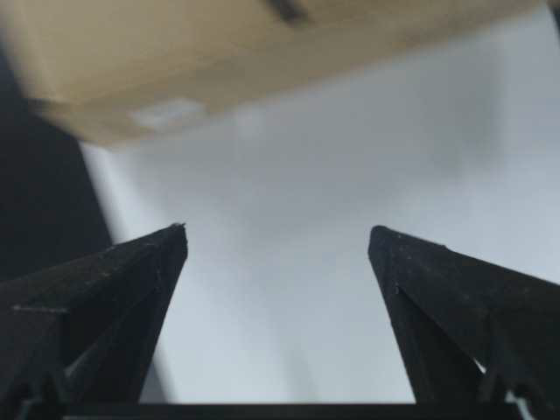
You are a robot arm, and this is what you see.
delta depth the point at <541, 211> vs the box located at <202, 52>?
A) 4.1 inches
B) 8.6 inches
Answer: A
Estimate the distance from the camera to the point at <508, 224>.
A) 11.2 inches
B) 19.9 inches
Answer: A
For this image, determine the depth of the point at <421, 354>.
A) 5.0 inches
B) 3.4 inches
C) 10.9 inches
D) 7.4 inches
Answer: A
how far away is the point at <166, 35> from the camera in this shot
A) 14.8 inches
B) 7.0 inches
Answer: B
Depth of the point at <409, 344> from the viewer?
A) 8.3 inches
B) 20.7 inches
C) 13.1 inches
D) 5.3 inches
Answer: D
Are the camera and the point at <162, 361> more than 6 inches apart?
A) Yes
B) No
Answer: A
